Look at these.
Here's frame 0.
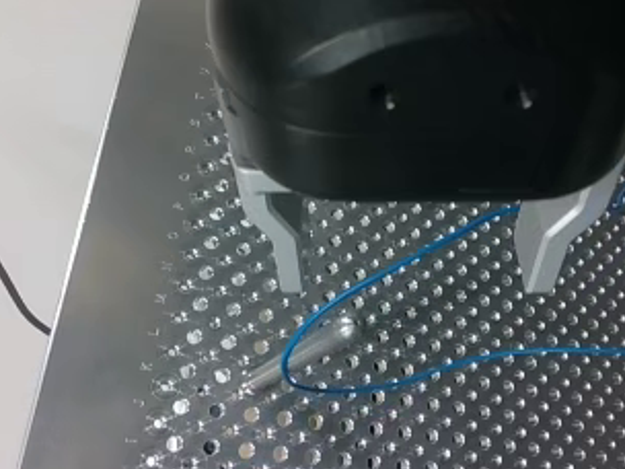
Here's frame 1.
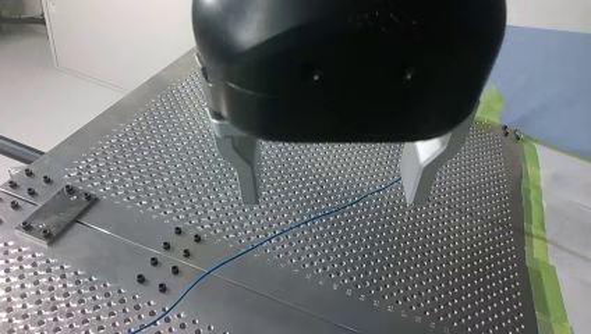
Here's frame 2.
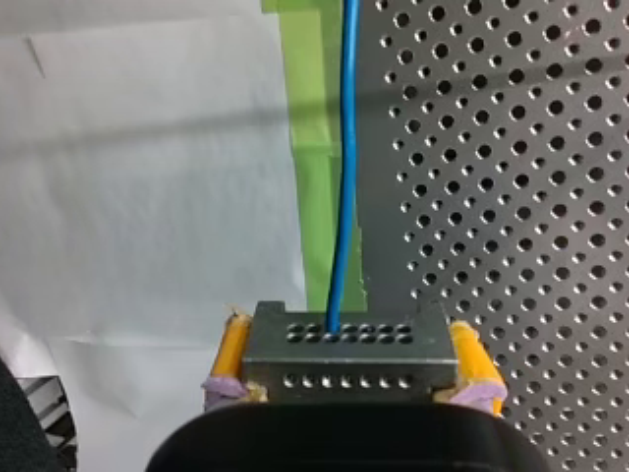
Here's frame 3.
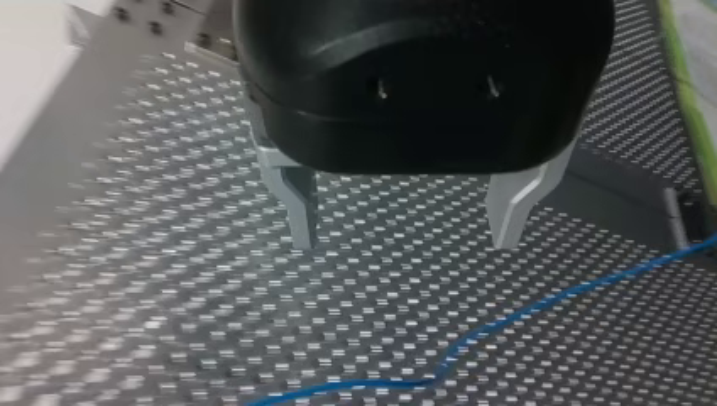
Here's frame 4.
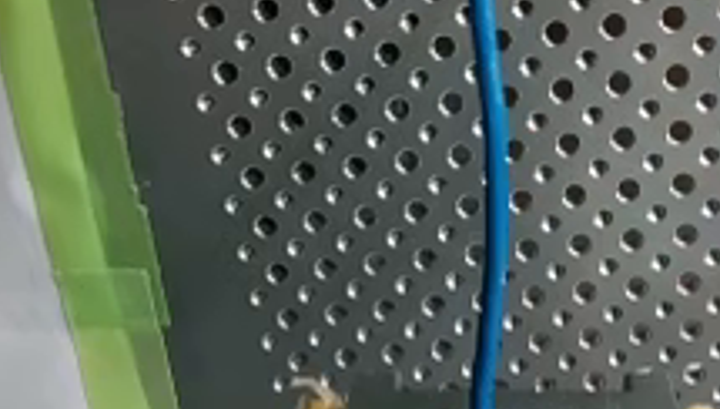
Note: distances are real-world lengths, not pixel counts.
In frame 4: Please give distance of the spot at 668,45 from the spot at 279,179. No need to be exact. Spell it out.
Six inches.

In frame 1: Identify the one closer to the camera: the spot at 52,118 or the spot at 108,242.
The spot at 108,242.

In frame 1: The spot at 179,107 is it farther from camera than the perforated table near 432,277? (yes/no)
Yes.

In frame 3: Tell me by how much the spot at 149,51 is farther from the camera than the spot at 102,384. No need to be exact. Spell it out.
Five inches.

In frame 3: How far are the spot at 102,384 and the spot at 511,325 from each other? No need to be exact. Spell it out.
Thirteen inches.

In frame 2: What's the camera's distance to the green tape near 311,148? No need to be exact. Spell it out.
Fifteen inches.

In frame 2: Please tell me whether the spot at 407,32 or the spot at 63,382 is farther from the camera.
The spot at 63,382.

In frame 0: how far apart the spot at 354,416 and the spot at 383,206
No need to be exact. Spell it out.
Six inches.

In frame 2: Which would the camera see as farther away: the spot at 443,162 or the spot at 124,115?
The spot at 124,115.

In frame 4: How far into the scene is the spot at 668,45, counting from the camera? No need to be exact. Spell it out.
Fourteen inches.

